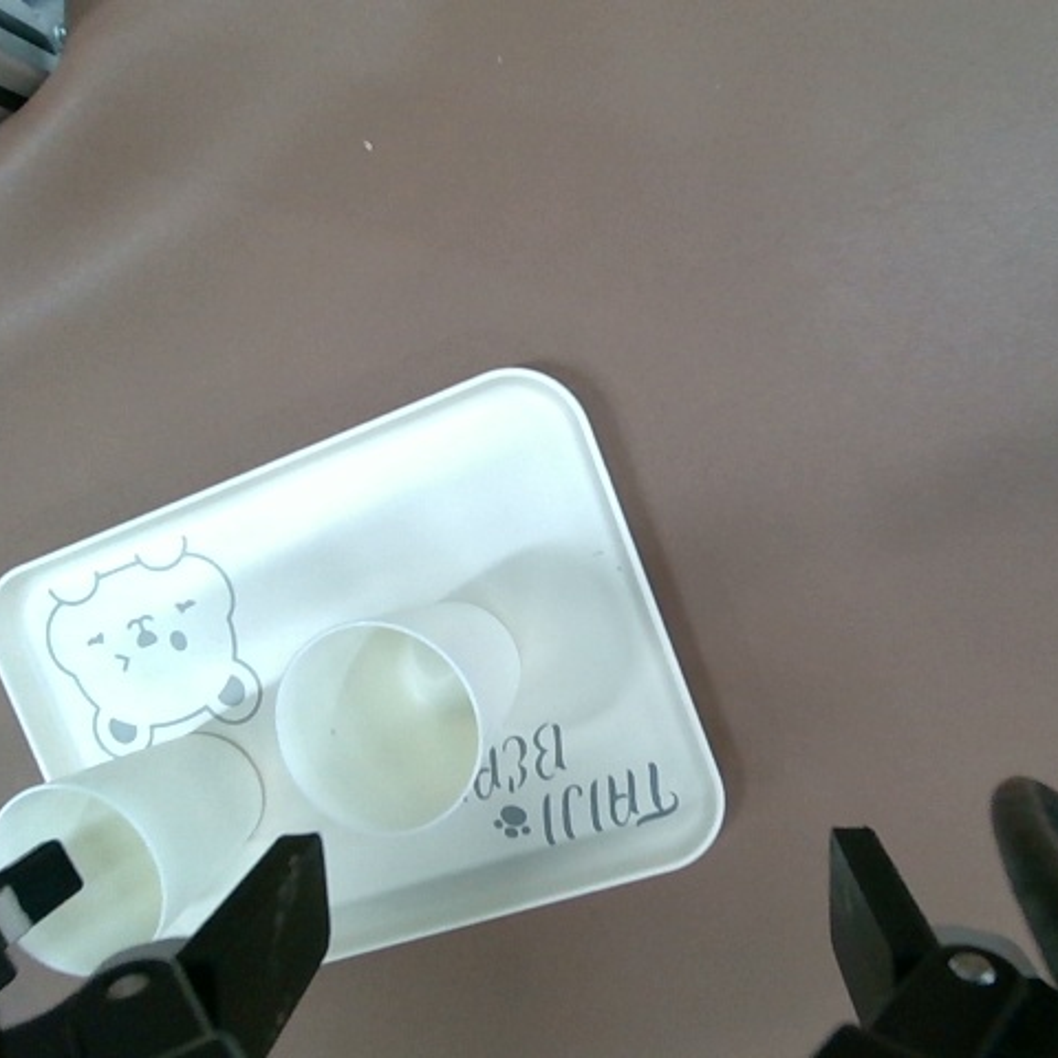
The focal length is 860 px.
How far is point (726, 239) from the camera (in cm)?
33.6
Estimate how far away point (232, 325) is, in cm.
37.3
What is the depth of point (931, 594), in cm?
34.0
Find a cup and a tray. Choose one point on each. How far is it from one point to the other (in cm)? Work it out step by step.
Cup: at (391, 704), depth ≈ 36.6 cm
Tray: at (474, 494), depth ≈ 36.2 cm
Difference in the image plane ≈ 9.7 cm
Depth difference = 36.6 − 36.2 = 0.4 cm
Total distance = √(difference in the image plane² + depth difference²) = √(9.7² + 0.4²) = 9.7 cm
